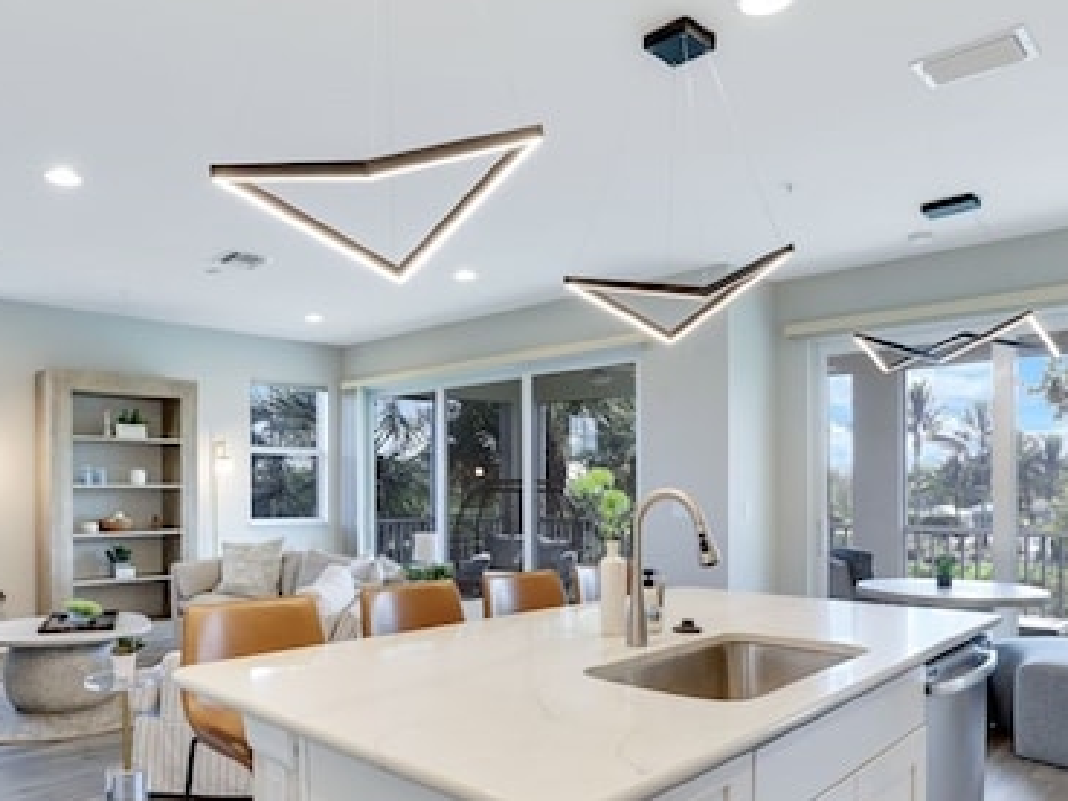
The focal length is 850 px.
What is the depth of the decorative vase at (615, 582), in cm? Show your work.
Opposite edges: (613, 538), (613, 636)
Real span ≈ 27.8 cm
Span in pixels = 636 - 538 = 98 px
Depth = focal length * real span / span in pixels = 850 * 27.8 / 98 = 241.1 cm
